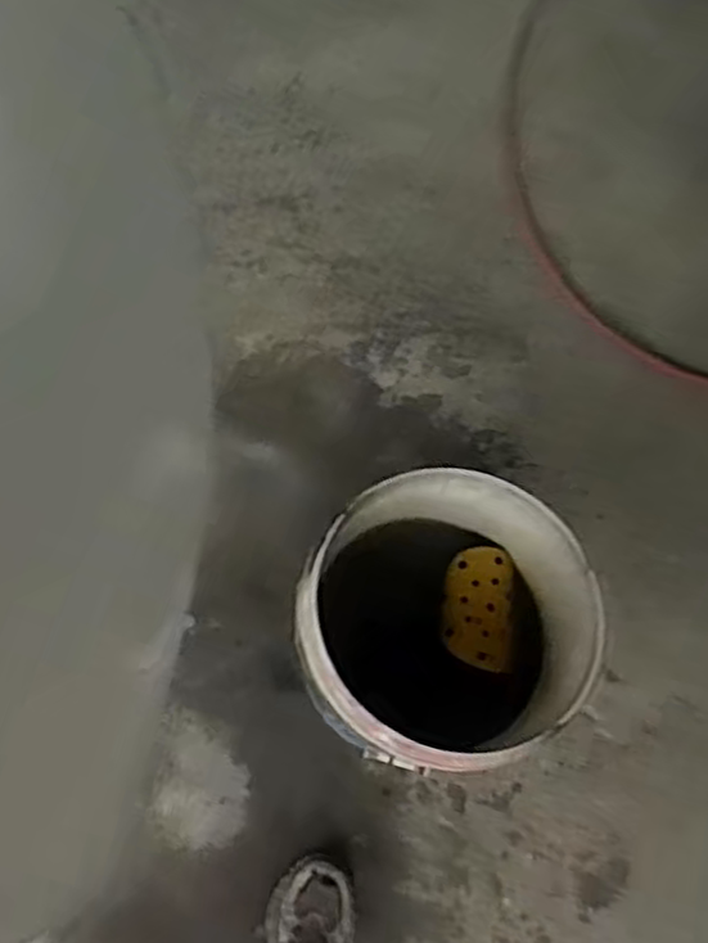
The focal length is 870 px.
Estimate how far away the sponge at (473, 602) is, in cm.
104.2
